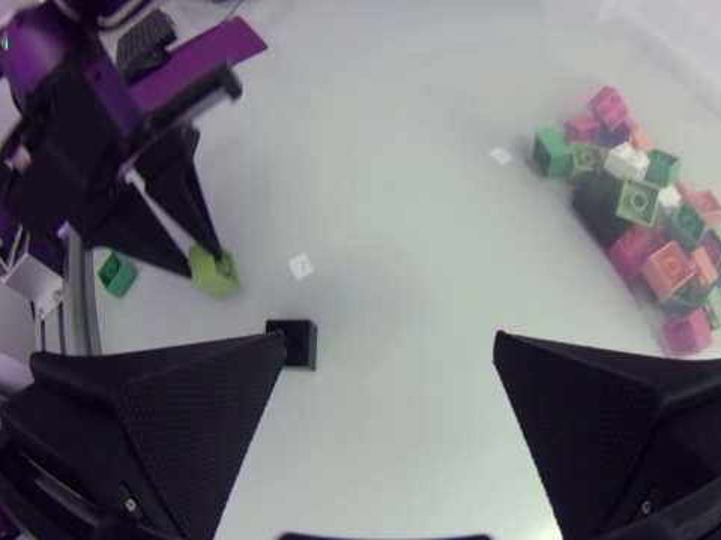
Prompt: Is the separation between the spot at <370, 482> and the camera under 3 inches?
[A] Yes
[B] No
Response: [B]

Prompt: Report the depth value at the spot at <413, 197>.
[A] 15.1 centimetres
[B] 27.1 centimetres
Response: [B]

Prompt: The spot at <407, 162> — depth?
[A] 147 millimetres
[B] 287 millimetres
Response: [B]

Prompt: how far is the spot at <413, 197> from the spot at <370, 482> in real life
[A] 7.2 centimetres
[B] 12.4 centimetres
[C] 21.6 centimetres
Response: [C]

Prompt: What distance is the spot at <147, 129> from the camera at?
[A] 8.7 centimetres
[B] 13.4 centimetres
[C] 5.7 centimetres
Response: [B]

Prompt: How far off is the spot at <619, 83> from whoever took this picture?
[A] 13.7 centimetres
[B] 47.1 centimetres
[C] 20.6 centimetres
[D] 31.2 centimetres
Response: [D]

